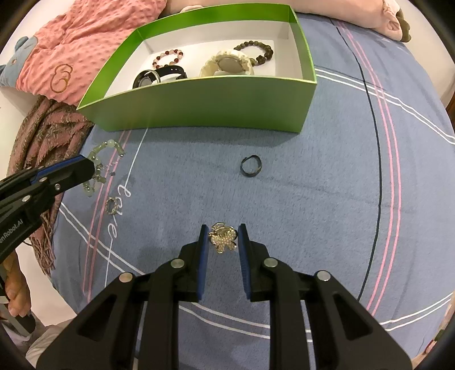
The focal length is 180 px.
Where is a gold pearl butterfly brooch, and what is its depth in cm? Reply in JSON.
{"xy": [223, 241], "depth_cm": 12.8}
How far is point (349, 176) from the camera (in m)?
0.144
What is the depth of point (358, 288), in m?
0.114
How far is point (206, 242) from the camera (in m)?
0.102
